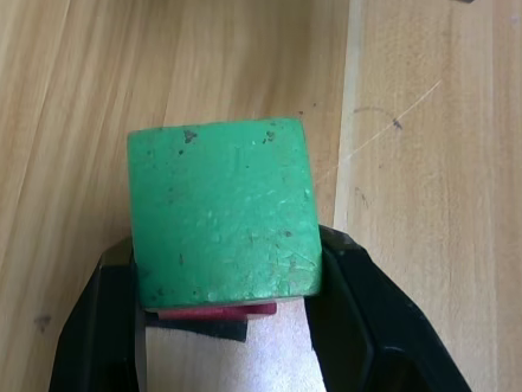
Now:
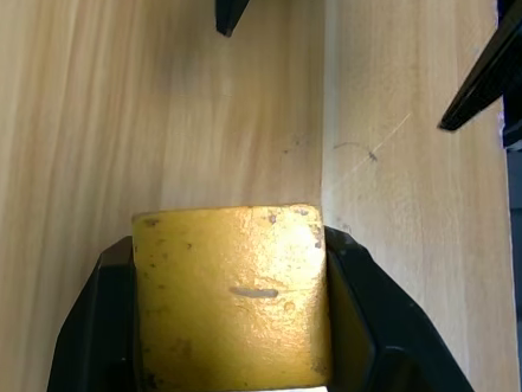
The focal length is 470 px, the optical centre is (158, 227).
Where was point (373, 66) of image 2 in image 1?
[401, 30]
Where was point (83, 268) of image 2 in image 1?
[65, 223]
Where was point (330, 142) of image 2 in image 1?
[351, 106]
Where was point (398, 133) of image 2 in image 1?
[426, 101]
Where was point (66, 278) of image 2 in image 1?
[45, 233]
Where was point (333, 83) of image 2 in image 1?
[356, 44]
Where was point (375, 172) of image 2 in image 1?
[399, 141]
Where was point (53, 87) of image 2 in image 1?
[50, 26]
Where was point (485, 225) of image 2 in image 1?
[520, 207]
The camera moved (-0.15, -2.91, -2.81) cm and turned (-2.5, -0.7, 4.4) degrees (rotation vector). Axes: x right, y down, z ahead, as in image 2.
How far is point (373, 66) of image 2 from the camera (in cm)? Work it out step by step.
Match in image 1: (401, 30)
Lens distortion: small
With the camera's turn undone = (401, 30) rotated by (2.5, 0.7, -4.4) degrees = (396, -15)
Parallax in y = -15 - 66 = -81 px
Pixels from centre = -15 - 227 = -242 px
Depth = (focal length * move down - pixels from centre * move ahead) / parallax = (470 * (-2.91) - (-242) * (-2.81)) / (-81) = (-1367.7 - 680.02) / (-81) = -2047.72 / (-81) = 25.3 cm
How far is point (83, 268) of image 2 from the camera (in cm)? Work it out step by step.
Match in image 1: (65, 223)
Lens distortion: small
With the camera's turn undone = (65, 223) rotated by (2.5, 0.7, -4.4) degrees = (70, 209)
Parallax in y = 209 - 268 = -59 px
Pixels from centre = 209 - 227 = -18 px
Depth = (focal length * move down - pixels from centre * move ahead) / parallax = (470 * (-2.91) - (-18) * (-2.81)) / (-59) = (-1367.7 - 50.58) / (-59) = -1418.28 / (-59) = 24.0 cm
